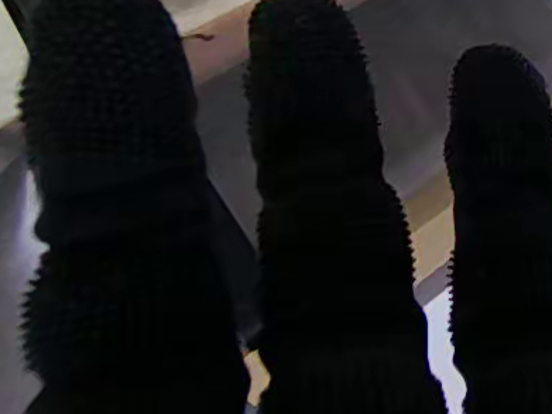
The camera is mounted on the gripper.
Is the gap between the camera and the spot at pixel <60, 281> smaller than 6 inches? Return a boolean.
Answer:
True
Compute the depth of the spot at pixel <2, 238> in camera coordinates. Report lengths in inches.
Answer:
Its depth is about 18.8 inches.
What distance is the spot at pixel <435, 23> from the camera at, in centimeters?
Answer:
Looks like 51.7 centimeters.
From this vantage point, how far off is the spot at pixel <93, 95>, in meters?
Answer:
Looks like 0.087 meters.
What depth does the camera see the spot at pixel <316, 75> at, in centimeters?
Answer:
Roughly 9.7 centimeters from the viewpoint.
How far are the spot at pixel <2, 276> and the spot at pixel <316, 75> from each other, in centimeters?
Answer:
Somewhere around 40.4 centimeters.
